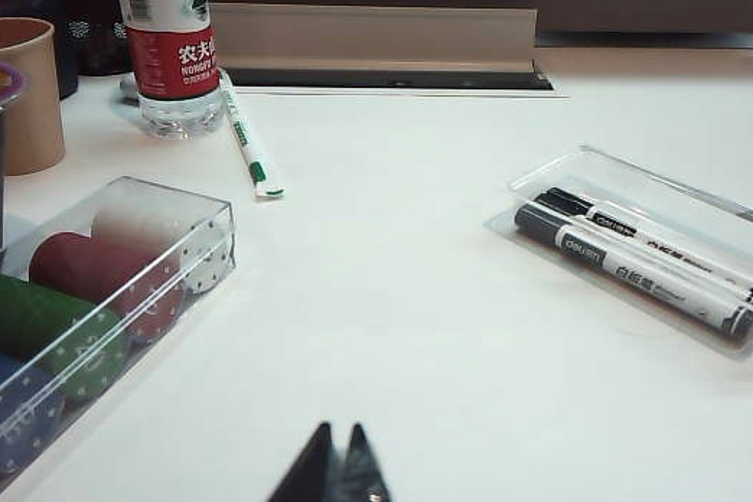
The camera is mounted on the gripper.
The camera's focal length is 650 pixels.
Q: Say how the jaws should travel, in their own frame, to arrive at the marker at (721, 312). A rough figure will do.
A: right by 17 cm / down by 14 cm / forward by 20 cm
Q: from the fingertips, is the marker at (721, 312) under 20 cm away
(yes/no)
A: no
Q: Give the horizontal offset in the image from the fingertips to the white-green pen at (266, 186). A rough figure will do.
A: left by 9 cm
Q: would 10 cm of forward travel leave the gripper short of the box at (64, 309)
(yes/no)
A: yes
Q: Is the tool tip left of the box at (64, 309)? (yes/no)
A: no
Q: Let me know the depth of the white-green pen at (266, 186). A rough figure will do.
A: 45 cm
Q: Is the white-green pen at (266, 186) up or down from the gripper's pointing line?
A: down
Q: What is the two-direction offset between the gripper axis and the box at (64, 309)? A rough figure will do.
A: left by 14 cm / down by 10 cm
